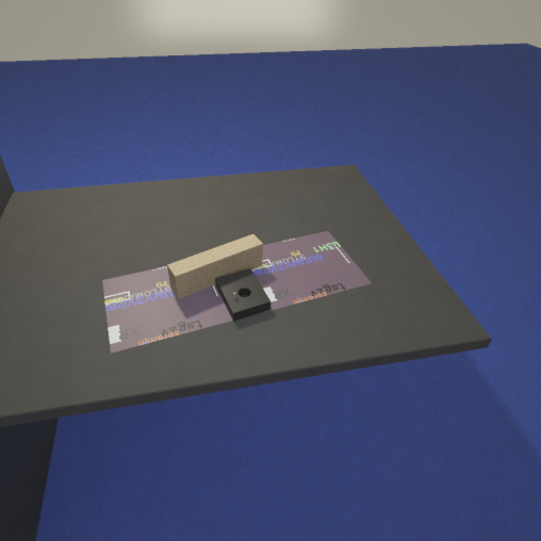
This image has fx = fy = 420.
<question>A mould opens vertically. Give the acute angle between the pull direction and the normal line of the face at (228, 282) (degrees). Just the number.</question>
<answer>0</answer>
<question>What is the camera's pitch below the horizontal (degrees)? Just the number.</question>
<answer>42</answer>
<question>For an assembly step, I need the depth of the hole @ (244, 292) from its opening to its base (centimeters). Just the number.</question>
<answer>1.9</answer>
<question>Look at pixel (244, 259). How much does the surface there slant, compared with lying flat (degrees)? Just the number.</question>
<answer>90</answer>
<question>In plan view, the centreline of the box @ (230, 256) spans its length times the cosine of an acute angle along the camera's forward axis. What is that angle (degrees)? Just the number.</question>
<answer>55</answer>
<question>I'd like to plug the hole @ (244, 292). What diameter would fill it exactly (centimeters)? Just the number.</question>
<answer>2.7</answer>
